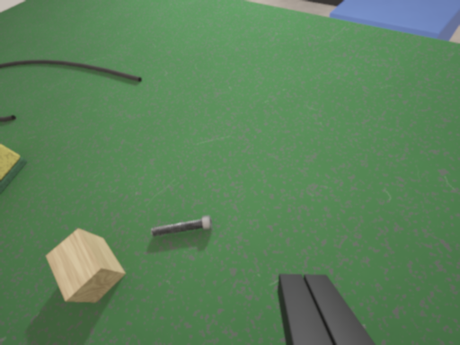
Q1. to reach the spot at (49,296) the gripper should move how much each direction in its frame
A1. 5.5 inches to the left / 1.8 inches down / 1.5 inches forward

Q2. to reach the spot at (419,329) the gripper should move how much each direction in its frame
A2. 2.2 inches to the right / 1.2 inches down / 0.2 inches forward

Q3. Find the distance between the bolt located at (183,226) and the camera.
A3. around 5.3 inches

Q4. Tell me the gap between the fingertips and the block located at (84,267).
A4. around 4.4 inches

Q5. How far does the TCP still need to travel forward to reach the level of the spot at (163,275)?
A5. around 1.5 inches

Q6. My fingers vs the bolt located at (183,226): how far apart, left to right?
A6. 2.2 inches to the left

